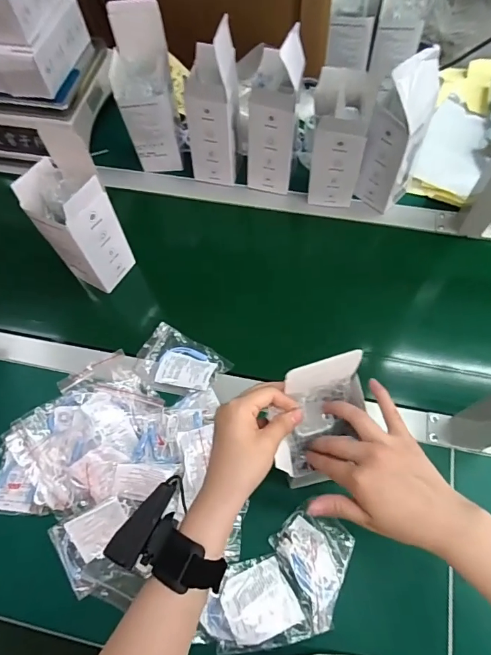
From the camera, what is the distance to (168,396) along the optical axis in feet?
1.994

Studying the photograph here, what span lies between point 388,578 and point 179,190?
2.219ft

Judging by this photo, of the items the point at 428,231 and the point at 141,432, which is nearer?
the point at 141,432

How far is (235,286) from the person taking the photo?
0.851 metres

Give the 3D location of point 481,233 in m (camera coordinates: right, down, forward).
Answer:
(0.375, -0.149, 0.680)

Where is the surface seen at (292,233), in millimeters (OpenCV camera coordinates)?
(88, -175, 799)

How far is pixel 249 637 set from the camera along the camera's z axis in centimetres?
45.8

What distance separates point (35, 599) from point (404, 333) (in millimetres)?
980

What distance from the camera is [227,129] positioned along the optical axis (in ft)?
2.118

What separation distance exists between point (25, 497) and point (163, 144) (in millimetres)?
565

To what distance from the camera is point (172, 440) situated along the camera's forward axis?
55.9 cm

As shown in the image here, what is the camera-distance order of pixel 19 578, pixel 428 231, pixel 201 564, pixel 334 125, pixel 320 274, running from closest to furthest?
pixel 201 564, pixel 334 125, pixel 428 231, pixel 320 274, pixel 19 578

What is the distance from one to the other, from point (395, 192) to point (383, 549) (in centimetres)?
52.5

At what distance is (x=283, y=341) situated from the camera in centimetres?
86.8

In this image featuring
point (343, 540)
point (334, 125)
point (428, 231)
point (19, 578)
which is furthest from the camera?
point (19, 578)

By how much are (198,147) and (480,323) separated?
2.394 feet

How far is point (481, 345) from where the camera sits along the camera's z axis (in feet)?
3.277

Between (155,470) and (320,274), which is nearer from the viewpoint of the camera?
(155,470)

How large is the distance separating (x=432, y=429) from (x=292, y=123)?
0.466 m

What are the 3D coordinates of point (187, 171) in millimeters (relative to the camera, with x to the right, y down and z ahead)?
(-104, -279, 764)

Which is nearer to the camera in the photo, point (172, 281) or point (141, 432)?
point (141, 432)

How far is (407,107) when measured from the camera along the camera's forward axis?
54.6cm

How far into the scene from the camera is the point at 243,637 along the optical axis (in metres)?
0.457
